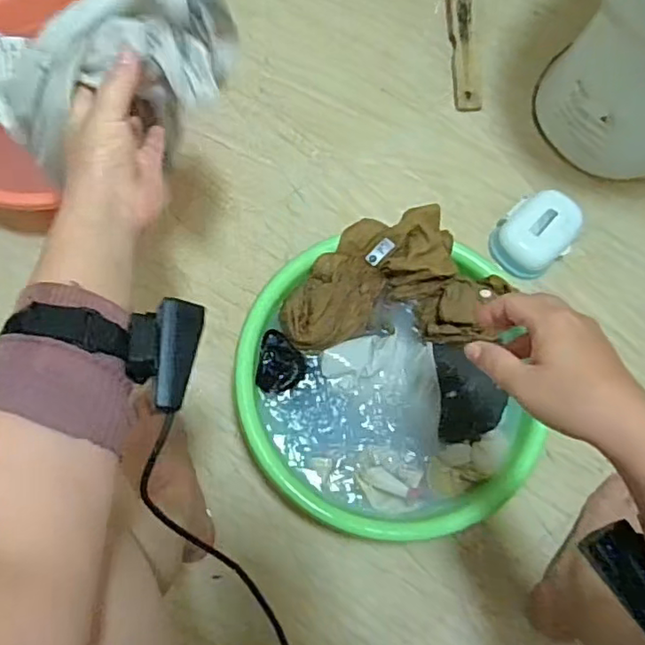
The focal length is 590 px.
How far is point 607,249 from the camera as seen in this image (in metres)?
0.930

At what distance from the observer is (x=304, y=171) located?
93.4 cm

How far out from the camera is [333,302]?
730mm

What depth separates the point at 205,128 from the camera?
88.8cm

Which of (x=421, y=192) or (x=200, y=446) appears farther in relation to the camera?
(x=421, y=192)

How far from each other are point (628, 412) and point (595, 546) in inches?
3.84

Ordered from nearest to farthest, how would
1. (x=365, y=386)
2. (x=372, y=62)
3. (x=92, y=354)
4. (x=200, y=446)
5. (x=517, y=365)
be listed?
(x=92, y=354) < (x=517, y=365) < (x=365, y=386) < (x=200, y=446) < (x=372, y=62)

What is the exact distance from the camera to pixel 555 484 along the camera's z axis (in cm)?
79.9

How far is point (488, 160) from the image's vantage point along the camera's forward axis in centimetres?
92.8

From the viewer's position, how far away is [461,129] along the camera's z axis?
940 mm

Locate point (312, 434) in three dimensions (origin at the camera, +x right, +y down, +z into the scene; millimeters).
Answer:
(-13, 134, 706)

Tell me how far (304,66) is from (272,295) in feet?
1.540

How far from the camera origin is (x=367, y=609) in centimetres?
76.9

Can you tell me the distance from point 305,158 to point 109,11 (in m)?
0.520

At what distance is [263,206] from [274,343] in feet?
0.866

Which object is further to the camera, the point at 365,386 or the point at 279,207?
the point at 279,207

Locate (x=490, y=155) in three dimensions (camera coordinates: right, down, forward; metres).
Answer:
(0.255, -0.255, 0.927)

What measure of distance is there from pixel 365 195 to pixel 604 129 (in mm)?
341

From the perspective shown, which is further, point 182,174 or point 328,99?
point 328,99

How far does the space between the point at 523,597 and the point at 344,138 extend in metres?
0.712

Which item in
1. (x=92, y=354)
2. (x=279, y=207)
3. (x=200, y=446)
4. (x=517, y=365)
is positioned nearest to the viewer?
(x=92, y=354)

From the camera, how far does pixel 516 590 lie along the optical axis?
77.5 cm

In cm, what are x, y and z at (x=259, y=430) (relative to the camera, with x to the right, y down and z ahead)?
(-7.6, 12.9, 69.5)
